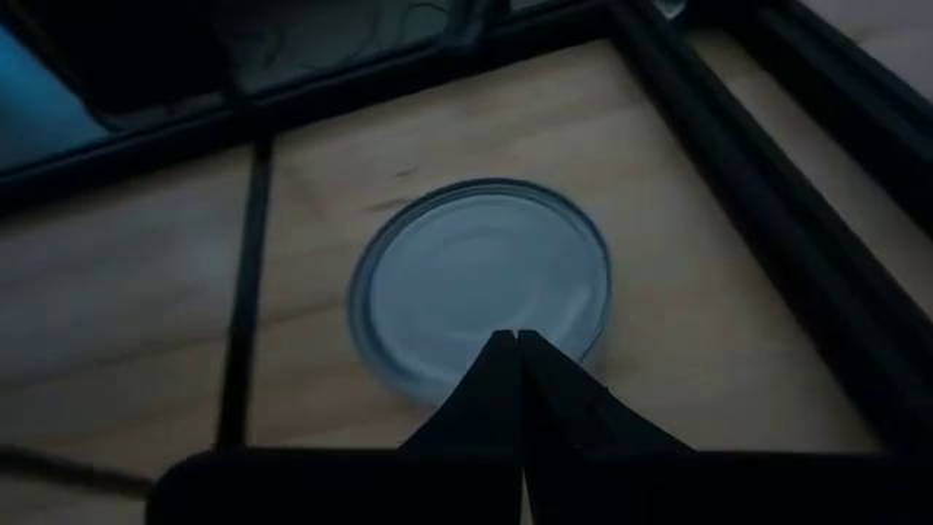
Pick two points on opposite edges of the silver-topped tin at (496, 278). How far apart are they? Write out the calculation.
True size: about 8.0 cm
Opposite edges: (349, 324), (604, 246)
Apparent size = sqrt((604 - 349)^2 + (324 - 246)^2) = 267 px
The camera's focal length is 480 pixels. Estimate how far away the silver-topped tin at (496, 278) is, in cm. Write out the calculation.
Distance = focal length * true size / apparent size = 480 * 8.0 / 267 = 14.4 cm
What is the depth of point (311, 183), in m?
0.246
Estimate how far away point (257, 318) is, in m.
0.203
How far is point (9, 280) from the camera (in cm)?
25.6
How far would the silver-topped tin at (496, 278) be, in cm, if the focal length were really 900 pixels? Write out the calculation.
Distance = focal length * true size / apparent size = 900 * 8.0 / 267 = 27.0 cm
